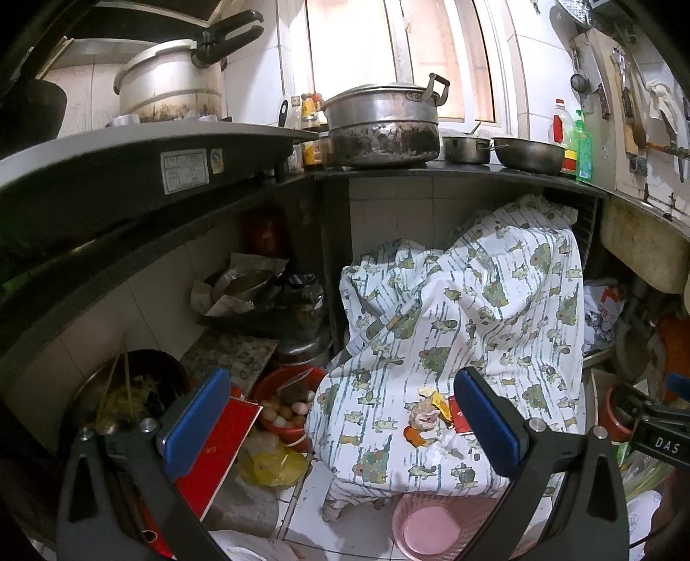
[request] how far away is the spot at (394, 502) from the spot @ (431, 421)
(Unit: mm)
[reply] Best guess: 376 mm.
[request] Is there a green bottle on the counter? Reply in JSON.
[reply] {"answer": "yes"}
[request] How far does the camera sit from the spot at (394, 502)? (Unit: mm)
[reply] I'd estimate 579 mm.
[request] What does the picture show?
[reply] A cluttered kitchen corner with pots on a dark counter, a patterned cloth draped below it, and gripper jaws with blue pads in the foreground.
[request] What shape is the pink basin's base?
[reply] The pink basin's base is round.
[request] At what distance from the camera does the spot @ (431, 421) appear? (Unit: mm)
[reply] Estimated at 461 mm.
